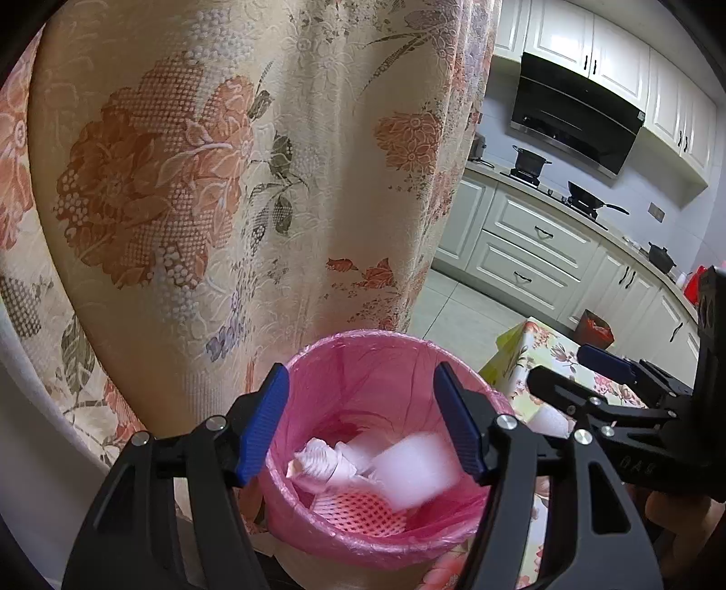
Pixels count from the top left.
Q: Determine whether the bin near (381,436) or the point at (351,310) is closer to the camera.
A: the point at (351,310)
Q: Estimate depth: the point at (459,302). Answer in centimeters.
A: approx. 166.2 cm
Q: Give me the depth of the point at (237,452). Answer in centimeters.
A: approx. 6.6 cm
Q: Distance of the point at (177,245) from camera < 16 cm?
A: yes
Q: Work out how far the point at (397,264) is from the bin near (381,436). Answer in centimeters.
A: approx. 26.6 cm
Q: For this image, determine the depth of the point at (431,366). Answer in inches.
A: approx. 12.7 in
